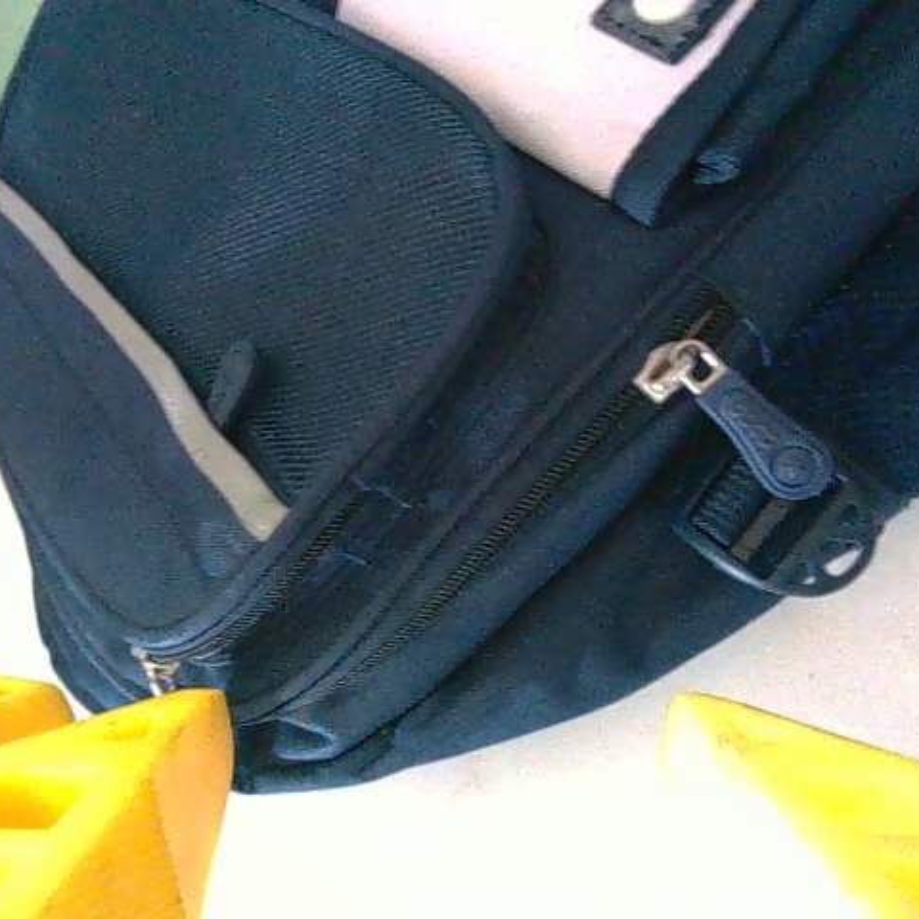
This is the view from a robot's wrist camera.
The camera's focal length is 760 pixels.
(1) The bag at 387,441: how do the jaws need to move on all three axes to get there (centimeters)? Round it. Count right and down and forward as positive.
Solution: (-1, -1, 7)
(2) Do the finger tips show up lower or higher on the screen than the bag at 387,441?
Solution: lower
